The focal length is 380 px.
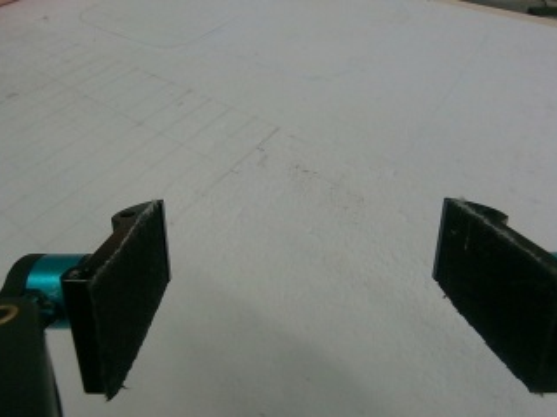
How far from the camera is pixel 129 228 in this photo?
0.08 meters

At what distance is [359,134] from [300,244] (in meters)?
0.09

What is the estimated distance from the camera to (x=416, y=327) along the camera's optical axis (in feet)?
0.51

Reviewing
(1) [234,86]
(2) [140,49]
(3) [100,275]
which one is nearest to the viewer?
(3) [100,275]

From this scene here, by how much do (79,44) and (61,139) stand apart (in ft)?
0.46

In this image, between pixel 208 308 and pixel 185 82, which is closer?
pixel 208 308

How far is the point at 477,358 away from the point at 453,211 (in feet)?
0.28

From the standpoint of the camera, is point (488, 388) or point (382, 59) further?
point (382, 59)

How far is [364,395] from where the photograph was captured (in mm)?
136

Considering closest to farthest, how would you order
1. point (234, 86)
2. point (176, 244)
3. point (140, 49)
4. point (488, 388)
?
1. point (488, 388)
2. point (176, 244)
3. point (234, 86)
4. point (140, 49)

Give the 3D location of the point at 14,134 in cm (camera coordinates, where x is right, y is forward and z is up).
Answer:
(-17.0, 23.5, 4.8)

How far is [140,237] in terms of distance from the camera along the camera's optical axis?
8.6 centimetres

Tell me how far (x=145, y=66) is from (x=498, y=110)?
25.8 cm

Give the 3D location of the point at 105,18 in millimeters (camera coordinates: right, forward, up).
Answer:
(-169, 358, 185)

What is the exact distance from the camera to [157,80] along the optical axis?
0.917ft

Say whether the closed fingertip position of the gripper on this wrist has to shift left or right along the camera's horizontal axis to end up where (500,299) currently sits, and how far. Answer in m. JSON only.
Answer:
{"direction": "right", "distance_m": 0.042}

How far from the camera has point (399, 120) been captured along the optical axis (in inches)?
9.72

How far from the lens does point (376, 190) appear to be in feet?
0.67

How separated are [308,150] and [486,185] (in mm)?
98

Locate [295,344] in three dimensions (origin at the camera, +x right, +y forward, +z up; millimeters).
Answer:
(6, 148, -53)

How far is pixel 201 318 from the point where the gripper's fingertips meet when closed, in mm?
68

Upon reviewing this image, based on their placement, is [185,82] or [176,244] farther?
[185,82]

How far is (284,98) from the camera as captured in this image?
0.26 meters

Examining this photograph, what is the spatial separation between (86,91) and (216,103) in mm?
100

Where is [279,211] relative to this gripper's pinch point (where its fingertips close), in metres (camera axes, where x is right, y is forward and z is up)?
(-0.004, 0.081, 0.005)

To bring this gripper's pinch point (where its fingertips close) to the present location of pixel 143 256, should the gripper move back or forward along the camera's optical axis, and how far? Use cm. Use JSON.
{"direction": "back", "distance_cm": 2.5}

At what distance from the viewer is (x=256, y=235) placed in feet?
0.60
